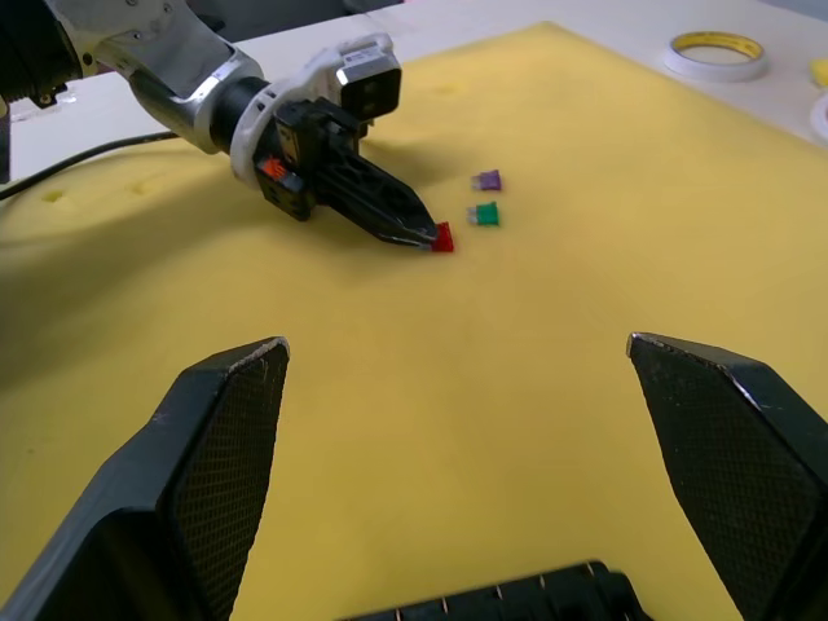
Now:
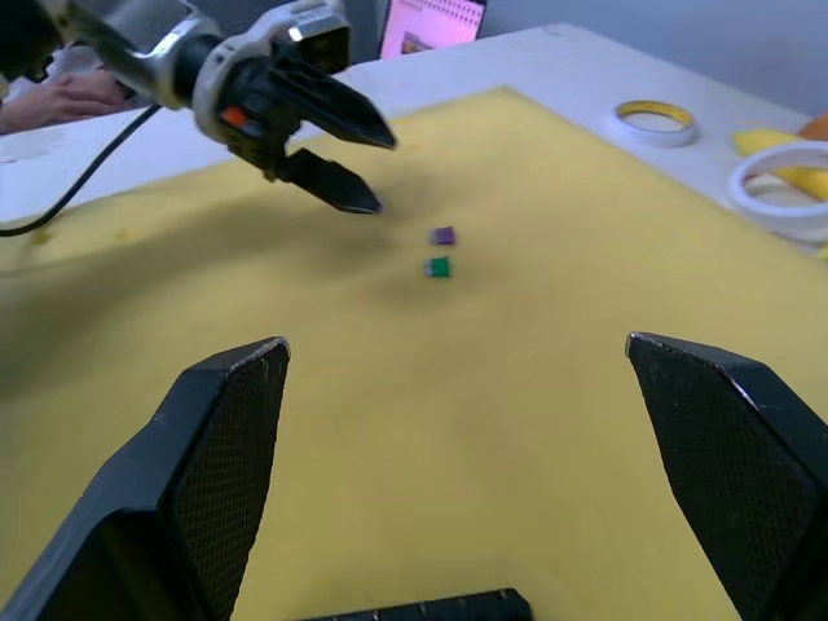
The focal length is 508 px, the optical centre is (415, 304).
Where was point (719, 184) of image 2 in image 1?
[800, 118]
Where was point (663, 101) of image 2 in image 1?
[726, 31]
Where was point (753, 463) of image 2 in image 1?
on the gripper
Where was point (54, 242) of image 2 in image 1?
[64, 199]
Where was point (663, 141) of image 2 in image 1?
[729, 75]
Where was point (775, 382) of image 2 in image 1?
on the gripper
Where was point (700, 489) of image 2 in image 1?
on the gripper
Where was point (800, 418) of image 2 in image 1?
on the gripper
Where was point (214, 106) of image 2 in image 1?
moved
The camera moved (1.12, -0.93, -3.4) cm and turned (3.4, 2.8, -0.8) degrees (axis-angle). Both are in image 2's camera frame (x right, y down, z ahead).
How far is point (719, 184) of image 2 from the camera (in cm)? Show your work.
In image 1: (800, 118)
Lens distortion: small
With the camera's turn undone = (800, 118) rotated by (-3.4, -2.8, 0.8) degrees = (758, 162)
Disparity in x = 758 - 719 = 39 px
Pixels from centre = 758 - 415 = 343 px
Depth = (focal length · move right - pixels from centre · move ahead) / disparity = (508 · 1.12 - 343 · (-3.4)) / 39 = (568.96 - (-1166.2)) / 39 = 1735.16 / 39 = 44.5 cm
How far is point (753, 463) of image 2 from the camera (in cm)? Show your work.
In image 1: it moves with the camera, so can't triangulate
Depth by eye ≈ 6.6 cm
